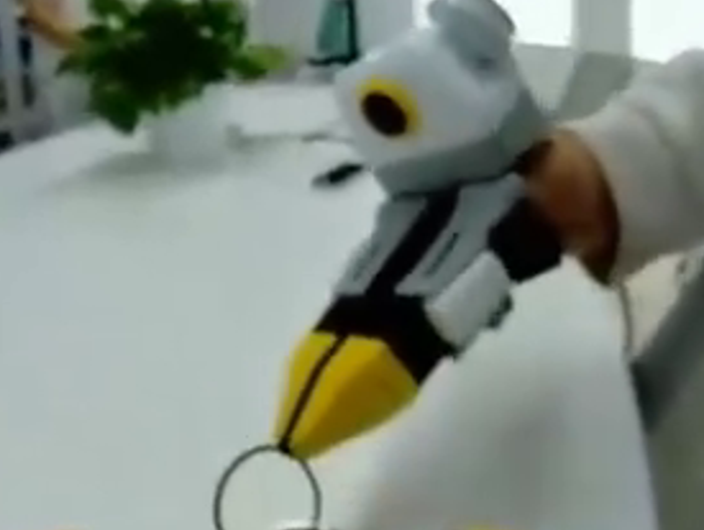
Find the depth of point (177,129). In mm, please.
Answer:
Its depth is about 819 mm.
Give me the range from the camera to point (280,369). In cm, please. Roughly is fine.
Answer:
About 34 cm from the camera.
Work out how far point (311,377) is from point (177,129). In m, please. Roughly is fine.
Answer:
Looks like 0.72 m.
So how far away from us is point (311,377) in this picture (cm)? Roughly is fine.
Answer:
Depth: 20 cm.
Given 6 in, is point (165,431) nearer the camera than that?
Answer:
no
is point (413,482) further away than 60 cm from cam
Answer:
no
